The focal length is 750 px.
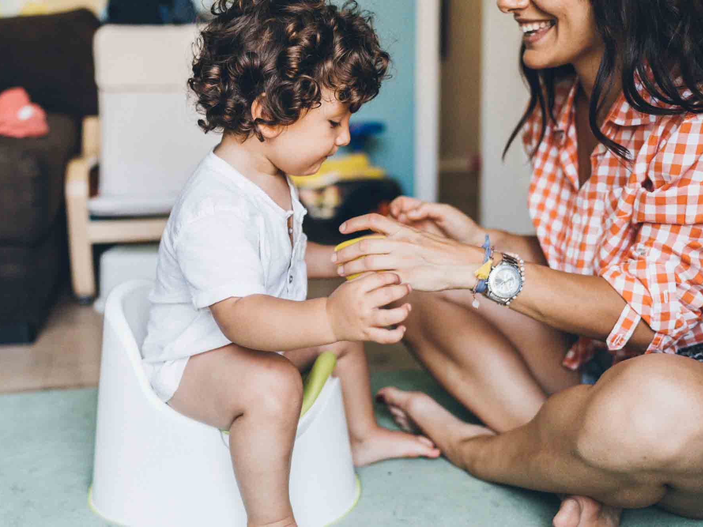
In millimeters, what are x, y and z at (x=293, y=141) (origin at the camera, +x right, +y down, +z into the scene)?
(-78, -163, 1005)

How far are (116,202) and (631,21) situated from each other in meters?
1.59

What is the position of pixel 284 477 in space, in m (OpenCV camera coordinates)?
(-0.08, 0.27, 0.95)

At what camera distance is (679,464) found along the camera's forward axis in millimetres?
897

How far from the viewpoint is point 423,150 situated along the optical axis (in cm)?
291

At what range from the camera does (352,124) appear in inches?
110

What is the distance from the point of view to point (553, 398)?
39.5 inches

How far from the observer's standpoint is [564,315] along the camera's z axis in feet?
3.38

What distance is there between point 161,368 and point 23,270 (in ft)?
3.27

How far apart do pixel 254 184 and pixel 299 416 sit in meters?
0.32

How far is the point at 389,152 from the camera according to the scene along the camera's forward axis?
9.90 ft

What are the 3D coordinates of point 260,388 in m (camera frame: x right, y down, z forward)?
(-0.12, 0.16, 0.95)

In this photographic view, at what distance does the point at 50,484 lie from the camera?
1.20 m

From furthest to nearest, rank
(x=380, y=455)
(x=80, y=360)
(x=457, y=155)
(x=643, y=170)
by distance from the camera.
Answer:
1. (x=457, y=155)
2. (x=80, y=360)
3. (x=380, y=455)
4. (x=643, y=170)

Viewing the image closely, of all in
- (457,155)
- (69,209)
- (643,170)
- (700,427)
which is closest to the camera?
(700,427)

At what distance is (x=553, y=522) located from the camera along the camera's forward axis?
1031 millimetres

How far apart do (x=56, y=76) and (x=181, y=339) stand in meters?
1.87

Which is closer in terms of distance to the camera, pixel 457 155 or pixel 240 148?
pixel 240 148

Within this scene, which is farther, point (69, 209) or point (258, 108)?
point (69, 209)

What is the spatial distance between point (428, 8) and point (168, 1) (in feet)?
3.11

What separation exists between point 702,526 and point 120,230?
5.62 feet

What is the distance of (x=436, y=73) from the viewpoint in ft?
9.44

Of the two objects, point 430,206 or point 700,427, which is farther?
point 430,206
